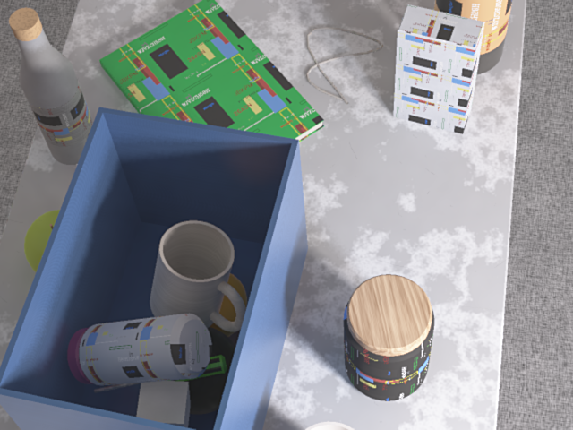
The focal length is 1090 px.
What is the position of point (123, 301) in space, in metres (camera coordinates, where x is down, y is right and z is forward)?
(0.095, -0.180, 1.200)

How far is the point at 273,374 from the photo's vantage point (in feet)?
3.71

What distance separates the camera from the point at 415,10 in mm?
1175

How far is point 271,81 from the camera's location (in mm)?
1324

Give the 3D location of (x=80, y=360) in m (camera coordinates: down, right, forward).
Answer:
(0.140, -0.199, 1.051)

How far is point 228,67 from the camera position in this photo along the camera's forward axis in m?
1.34

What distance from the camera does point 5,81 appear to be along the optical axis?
242.6 centimetres

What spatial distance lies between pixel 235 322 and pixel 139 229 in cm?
24.8

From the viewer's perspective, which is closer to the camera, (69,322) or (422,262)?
(69,322)

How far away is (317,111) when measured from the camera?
1.31 metres

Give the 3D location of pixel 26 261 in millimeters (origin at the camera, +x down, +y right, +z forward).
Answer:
(52, -295, 1235)

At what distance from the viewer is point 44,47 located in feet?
3.73

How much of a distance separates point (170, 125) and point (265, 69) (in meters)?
0.31

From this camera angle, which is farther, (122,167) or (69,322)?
(122,167)

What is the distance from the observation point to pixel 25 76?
116.7 centimetres

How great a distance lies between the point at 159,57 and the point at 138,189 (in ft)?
0.78

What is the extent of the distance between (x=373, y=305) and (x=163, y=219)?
30.3 cm

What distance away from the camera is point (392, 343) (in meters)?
1.02

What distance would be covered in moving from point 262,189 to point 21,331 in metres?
0.30

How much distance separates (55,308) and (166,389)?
0.436 ft
